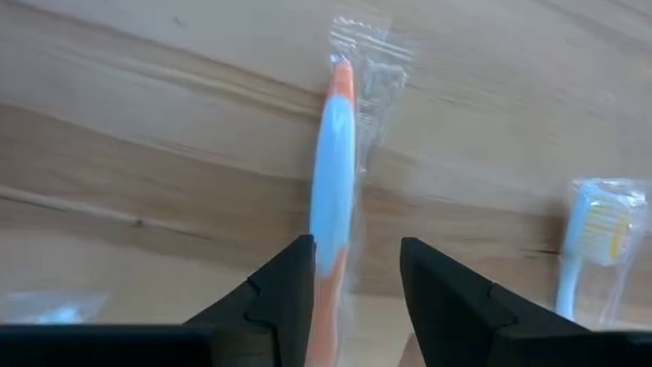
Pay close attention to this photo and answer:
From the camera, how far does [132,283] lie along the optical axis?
0.12 meters

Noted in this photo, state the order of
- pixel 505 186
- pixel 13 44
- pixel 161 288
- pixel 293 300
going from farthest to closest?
pixel 505 186 → pixel 161 288 → pixel 13 44 → pixel 293 300

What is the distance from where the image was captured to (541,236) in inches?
5.92

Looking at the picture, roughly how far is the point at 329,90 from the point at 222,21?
40 millimetres

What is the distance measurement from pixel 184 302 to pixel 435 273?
0.09 m

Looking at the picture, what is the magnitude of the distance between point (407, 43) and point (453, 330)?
9.6 cm

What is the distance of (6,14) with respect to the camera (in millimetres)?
98

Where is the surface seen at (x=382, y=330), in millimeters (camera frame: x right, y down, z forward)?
(23, 60, 143)

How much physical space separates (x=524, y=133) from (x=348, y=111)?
0.242 ft

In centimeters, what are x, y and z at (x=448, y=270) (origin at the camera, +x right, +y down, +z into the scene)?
(2.7, 1.9, 7.8)

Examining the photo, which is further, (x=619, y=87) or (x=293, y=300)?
(x=619, y=87)

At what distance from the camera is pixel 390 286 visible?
0.461 ft

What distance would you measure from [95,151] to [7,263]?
1.83 inches

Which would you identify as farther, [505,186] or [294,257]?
[505,186]

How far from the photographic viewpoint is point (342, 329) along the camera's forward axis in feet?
0.46

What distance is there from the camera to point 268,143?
12.0 cm

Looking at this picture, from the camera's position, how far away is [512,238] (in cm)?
14.8

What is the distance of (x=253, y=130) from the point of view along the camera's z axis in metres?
0.12

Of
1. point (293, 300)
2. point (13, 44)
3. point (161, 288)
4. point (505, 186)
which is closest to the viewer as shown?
point (293, 300)

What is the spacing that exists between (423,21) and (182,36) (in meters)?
0.08

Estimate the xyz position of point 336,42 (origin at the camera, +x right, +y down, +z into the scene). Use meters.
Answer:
(0.004, -0.047, 0.119)

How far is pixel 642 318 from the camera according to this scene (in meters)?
0.17

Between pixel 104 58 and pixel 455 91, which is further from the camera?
pixel 455 91
